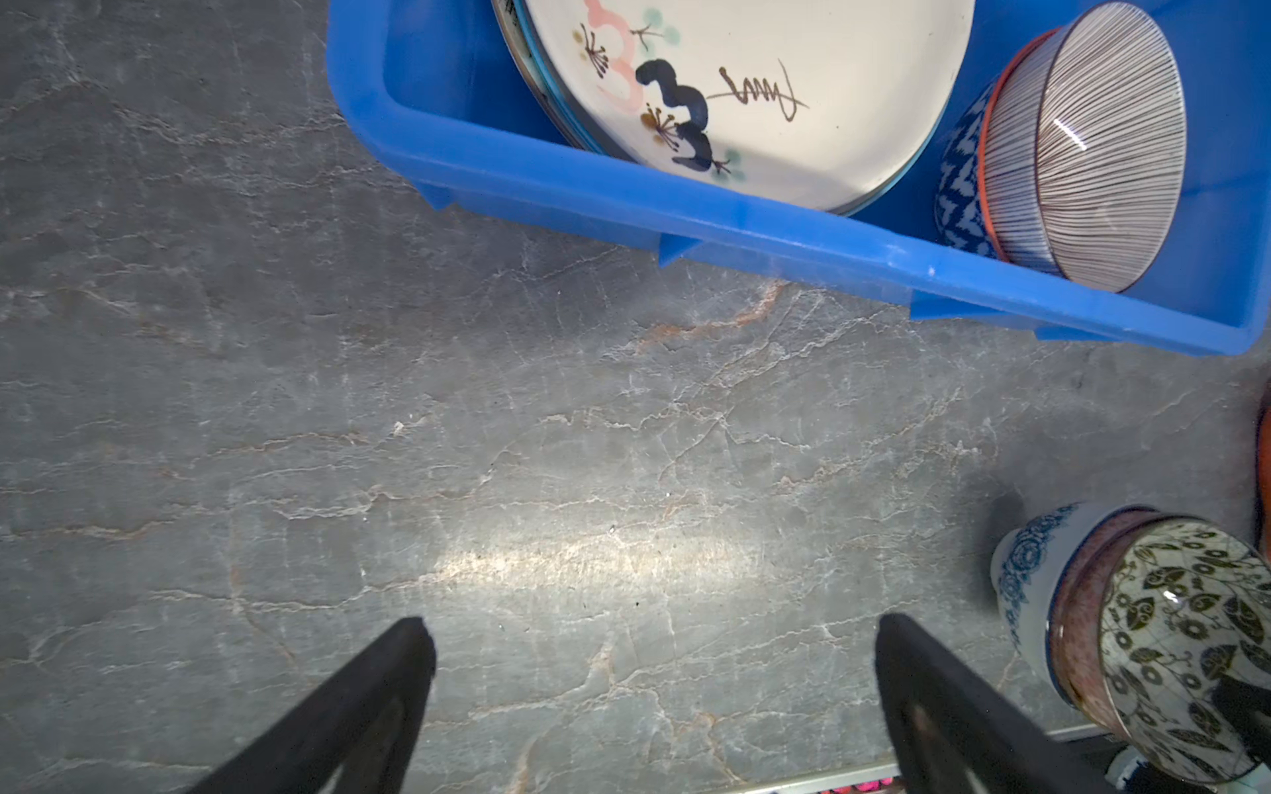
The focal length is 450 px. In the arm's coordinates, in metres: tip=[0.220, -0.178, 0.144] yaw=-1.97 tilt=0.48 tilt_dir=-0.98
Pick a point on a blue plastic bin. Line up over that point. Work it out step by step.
Blue plastic bin: pixel (584, 196)
Going straight down, the gripper lands at: (564, 479)
Error right in the picture ~ -0.004 m
Error up in the picture ~ 0.097 m
Picture right, in the arm's axes = (cos(yaw), sin(yaw)) = (cos(-1.97), sin(-1.97)) = (-0.389, -0.921)
Picture up, in the arm's axes = (-sin(yaw), cos(yaw)) = (0.921, -0.389)
Move = error right * picture right + error up * picture up = -0.004 * (-0.389, -0.921) + 0.097 * (0.921, -0.389) = (0.091, -0.034) m
Target = tip + move = (0.220, -0.178) + (0.091, -0.034) = (0.311, -0.212) m
Distance to move = sqrt(0.091**2 + (-0.034)**2) = 0.097 m
Lined up before moving (within 0.02 m)? 0.097 >= 0.02, so no
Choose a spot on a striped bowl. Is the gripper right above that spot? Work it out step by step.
Striped bowl: pixel (1083, 141)
Going straight down, the gripper lands at: (564, 479)
Error right in the picture ~ 0.253 m
Error up in the picture ~ 0.158 m
Picture right, in the arm's axes = (cos(yaw), sin(yaw)) = (cos(-1.97), sin(-1.97)) = (-0.389, -0.921)
Picture up, in the arm's axes = (-sin(yaw), cos(yaw)) = (0.921, -0.389)
Move = error right * picture right + error up * picture up = 0.253 * (-0.389, -0.921) + 0.158 * (0.921, -0.389) = (0.047, -0.294) m
Target = tip + move = (0.220, -0.178) + (0.047, -0.294) = (0.267, -0.472) m
Distance to move = sqrt(0.047**2 + (-0.294)**2) = 0.298 m
Lined up (within 0.02 m)? 0.298 >= 0.02, so no
